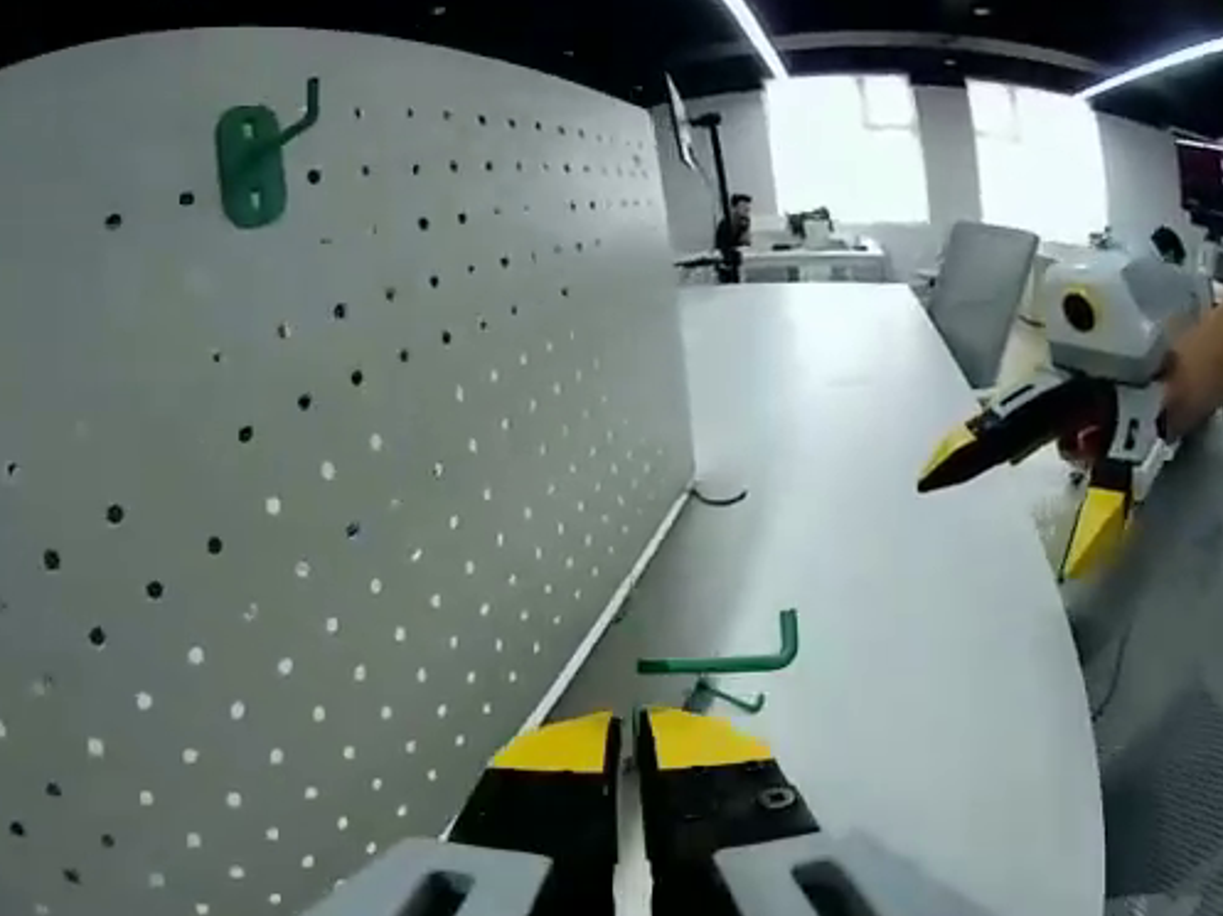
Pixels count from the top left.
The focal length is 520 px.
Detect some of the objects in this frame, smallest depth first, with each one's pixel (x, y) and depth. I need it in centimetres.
- green metal hook: [249, 141], 11.1 cm
- gray office chair: [978, 286], 92.9 cm

